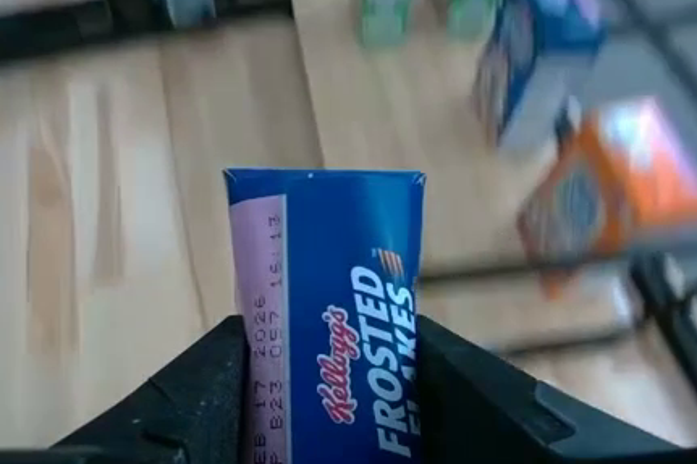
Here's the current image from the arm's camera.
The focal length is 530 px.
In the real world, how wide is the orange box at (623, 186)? 7.5 cm
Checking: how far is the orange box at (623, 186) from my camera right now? 28.2 cm
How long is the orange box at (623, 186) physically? 11.3 cm
